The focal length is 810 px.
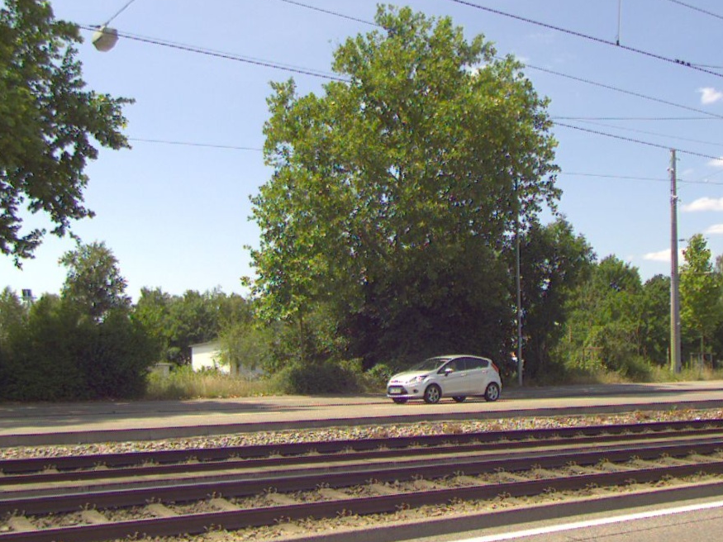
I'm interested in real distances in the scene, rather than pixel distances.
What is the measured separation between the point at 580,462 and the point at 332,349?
84.1ft

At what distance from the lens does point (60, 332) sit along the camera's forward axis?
25.1m

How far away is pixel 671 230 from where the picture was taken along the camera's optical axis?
46.8 meters

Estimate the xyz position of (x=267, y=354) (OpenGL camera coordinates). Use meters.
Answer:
(-4.21, -3.55, -35.87)

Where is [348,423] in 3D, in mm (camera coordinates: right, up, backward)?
(-236, -2605, -14287)

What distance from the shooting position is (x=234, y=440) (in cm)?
1188

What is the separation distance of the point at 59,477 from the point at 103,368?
1745cm

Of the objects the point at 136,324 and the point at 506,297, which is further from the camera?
the point at 506,297

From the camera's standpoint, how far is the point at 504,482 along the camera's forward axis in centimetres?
874

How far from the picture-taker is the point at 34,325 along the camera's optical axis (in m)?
25.0

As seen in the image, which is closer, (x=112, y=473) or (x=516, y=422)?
(x=112, y=473)

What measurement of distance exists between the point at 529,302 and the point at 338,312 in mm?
9076

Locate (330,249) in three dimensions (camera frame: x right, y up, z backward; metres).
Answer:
(-1.18, 0.77, -31.03)

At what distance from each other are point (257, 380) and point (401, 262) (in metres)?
7.69

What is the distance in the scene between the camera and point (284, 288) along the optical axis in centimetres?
3078

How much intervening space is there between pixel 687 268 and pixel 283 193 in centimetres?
2888

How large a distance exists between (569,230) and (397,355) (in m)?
11.4

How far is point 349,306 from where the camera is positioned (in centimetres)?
3136

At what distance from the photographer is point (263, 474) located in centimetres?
878

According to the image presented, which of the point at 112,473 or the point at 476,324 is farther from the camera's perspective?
the point at 476,324

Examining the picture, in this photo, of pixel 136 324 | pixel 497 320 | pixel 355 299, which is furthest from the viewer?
pixel 497 320

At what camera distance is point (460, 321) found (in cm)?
3418

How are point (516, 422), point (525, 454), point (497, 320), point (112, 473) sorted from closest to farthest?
point (112, 473) → point (525, 454) → point (516, 422) → point (497, 320)
